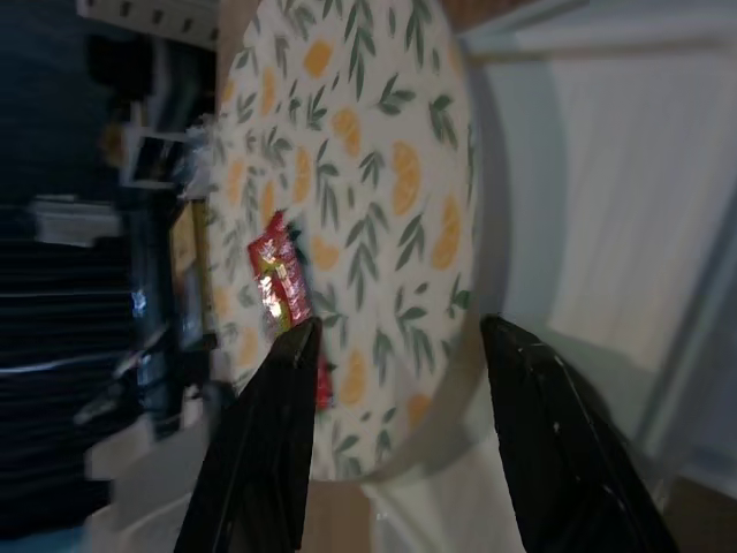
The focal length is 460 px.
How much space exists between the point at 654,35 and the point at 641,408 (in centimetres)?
6.8

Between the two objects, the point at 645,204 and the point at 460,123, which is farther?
the point at 460,123

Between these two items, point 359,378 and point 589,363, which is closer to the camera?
point 589,363

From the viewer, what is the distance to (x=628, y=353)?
0.291ft

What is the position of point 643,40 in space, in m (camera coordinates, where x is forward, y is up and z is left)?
(0.083, 0.043, -0.049)

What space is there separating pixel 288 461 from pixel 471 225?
6.7 centimetres

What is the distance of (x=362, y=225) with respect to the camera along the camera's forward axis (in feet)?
0.51

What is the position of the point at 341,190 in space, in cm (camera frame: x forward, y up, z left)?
(16.6, 3.0, 1.1)

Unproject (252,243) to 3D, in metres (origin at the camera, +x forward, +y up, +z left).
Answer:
(0.224, 0.015, 0.059)

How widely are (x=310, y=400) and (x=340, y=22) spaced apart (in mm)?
130

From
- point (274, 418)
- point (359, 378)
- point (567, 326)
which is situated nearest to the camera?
point (274, 418)

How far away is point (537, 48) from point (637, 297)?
0.06m

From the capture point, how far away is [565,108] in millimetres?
101

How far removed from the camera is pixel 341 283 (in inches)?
6.59

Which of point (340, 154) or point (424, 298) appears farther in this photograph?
point (340, 154)

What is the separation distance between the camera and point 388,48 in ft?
0.45

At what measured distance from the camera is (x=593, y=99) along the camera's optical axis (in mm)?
96

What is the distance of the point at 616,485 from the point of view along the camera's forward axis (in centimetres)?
6.4

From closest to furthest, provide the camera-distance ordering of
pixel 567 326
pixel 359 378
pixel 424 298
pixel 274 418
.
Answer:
pixel 274 418 → pixel 567 326 → pixel 424 298 → pixel 359 378

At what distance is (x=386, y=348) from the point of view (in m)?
0.14

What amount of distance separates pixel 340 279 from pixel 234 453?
0.10 m

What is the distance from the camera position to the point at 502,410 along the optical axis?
94mm
